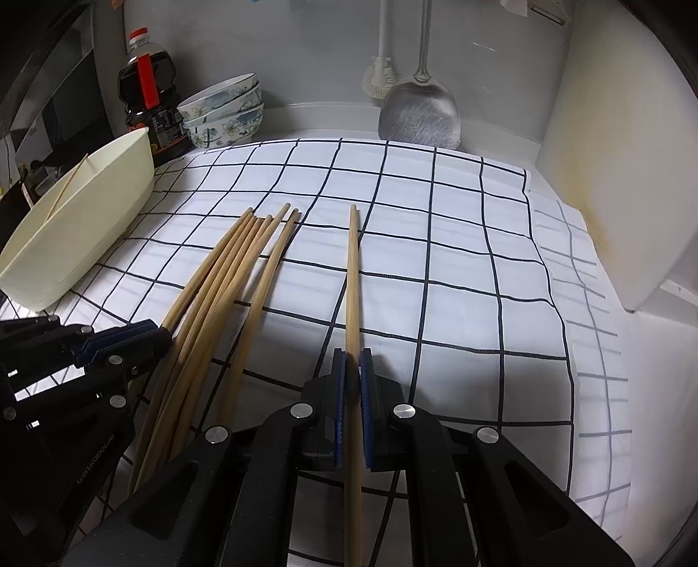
Input: What is the distance between the camera and the spot at column 505, row 203 (inches)?
Output: 8.0
Input: What's the range from the camera to the spot at column 251, row 443 (inches)?
Output: 2.6
Input: From this vantage point, how far off is the spot at column 268, row 507 (inches)?
Output: 1.6
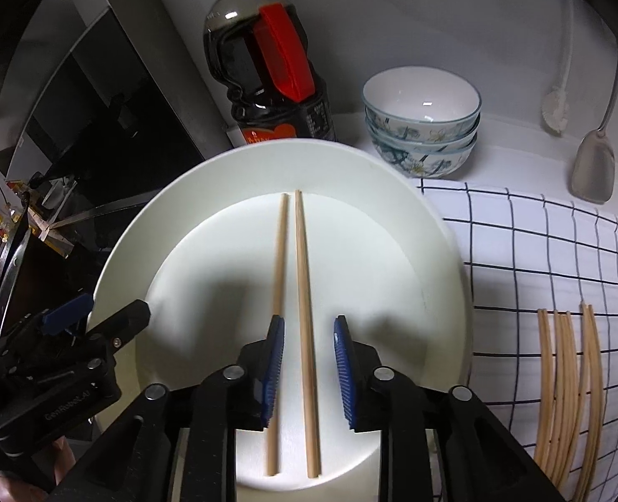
Input: What is the distance between the camera and the spot at column 362, row 199 (inches)?
Output: 8.0
Input: What's the range from the camera to the spot at column 221, row 316 (inches)?
Output: 7.8
Input: From this vantage point, how far off is the spot at column 136, row 202 (inches)?
Output: 15.4
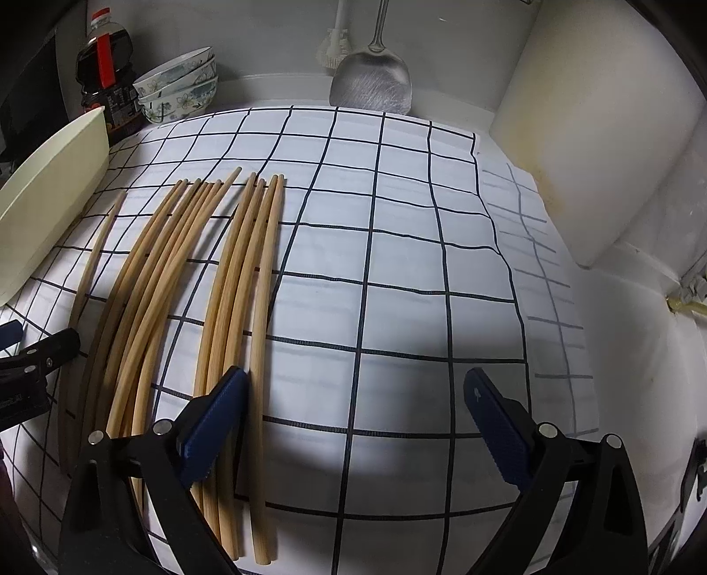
Input: What is the distance between the camera and the spot at column 179, row 366 (inches)?
Output: 4.4
Input: What's the range from the camera to the spot at column 400, row 512 (inches)?
Output: 3.5
Input: From this vantage point, how far off is the spot at column 296, row 509 (inches)?
Output: 3.4
